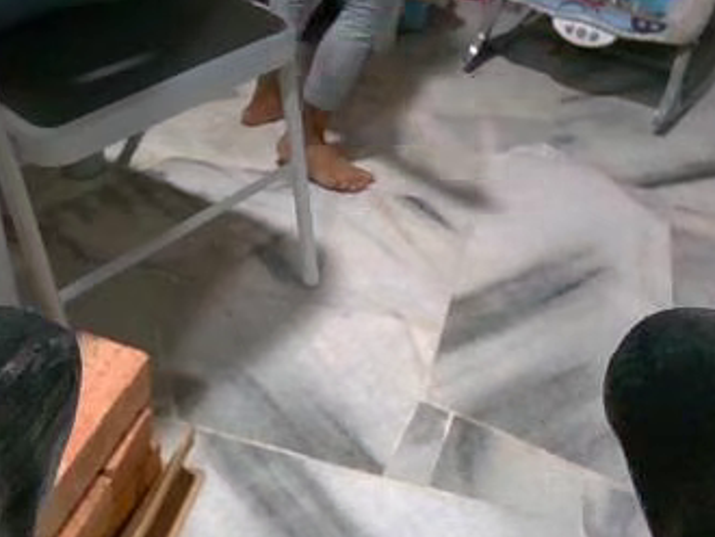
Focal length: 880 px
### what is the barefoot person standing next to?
they're next to a folding chair.

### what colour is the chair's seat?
black or very dark

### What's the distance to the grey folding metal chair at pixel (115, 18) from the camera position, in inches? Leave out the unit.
37.1

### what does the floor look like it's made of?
it looks like marble tiles.

